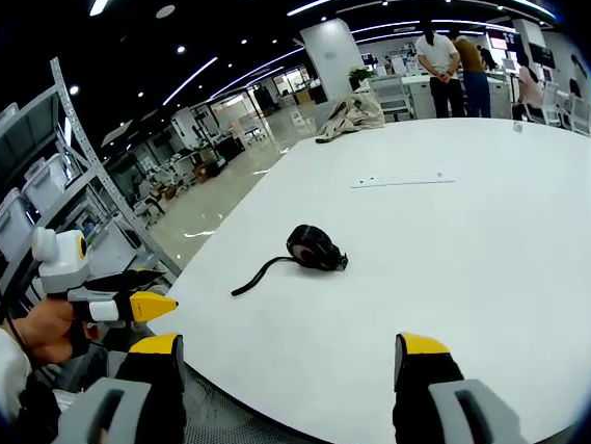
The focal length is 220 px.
closest to cam between the tape measure at x=315, y=247 and the surface at x=432, y=180? Answer in a sentence.
=> Comparing the tape measure at x=315, y=247 with the surface at x=432, y=180, the nearer to the camera is the tape measure at x=315, y=247.
Distance of the surface at x=169, y=190 from camera < 380 in?
=> yes
Is the surface at x=159, y=135 less than 130 in away from where the picture was taken?
=> no
How far apart are the tape measure at x=315, y=247 and the surface at x=455, y=247 in real space, point to point? Reply in plain English.
=> Straight-line distance, the tape measure at x=315, y=247 to the surface at x=455, y=247: 10.5 in.
camera to the surface at x=366, y=334 distance pls
Answer in a sentence.
=> The distance from the camera to the surface at x=366, y=334 is 11.1 in.
If I'm looking through this camera, how far away is the surface at x=455, y=247? Answer in a sentence.
=> The distance between the lens and the surface at x=455, y=247 is 12.7 in.
